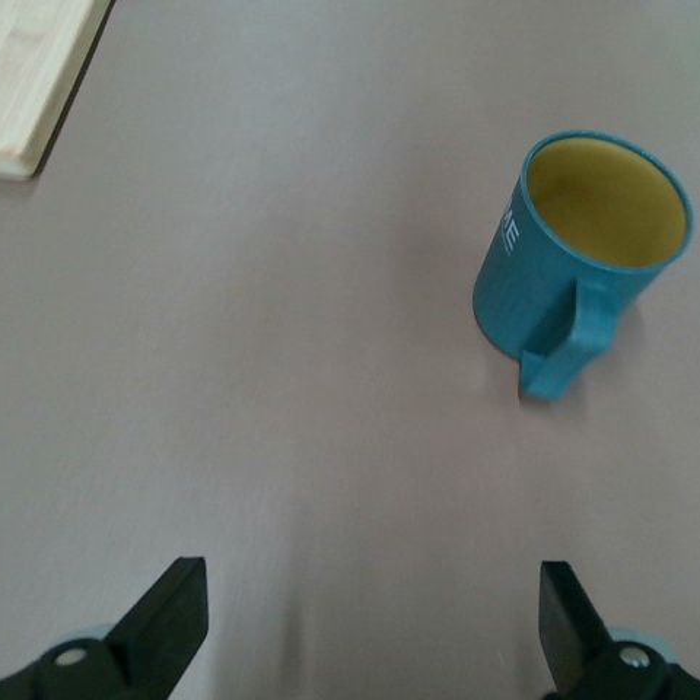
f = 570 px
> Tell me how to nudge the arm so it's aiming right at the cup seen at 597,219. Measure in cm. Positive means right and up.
+10.8, +12.2
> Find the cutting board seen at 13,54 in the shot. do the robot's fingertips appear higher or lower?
lower
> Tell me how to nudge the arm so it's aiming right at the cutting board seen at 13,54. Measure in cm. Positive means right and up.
-22.8, +22.7
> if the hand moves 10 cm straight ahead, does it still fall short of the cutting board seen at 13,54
yes
